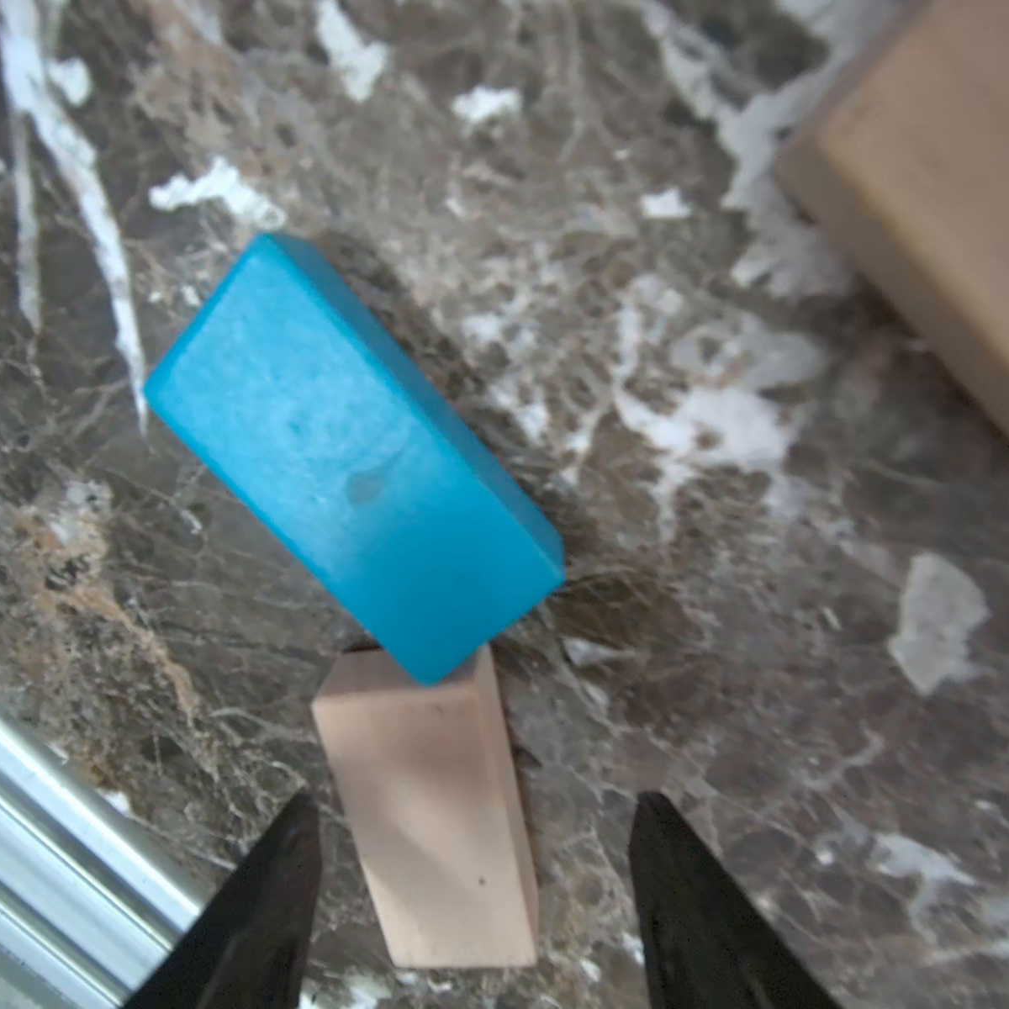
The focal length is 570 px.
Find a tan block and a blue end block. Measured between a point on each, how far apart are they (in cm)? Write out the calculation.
Tan block: at (419, 751), depth ≈ 9.5 cm
Blue end block: at (285, 387), depth ≈ 7.7 cm
Offset across the image ≈ 5.6 cm
Depth offset = 9.5 − 7.7 = 1.8 cm
Distance = √(offset across the image² + depth offset²) = √(5.6² + 1.8²) = 5.9 cm
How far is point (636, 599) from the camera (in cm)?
9.7
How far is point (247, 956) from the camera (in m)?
0.07
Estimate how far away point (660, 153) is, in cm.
7.7
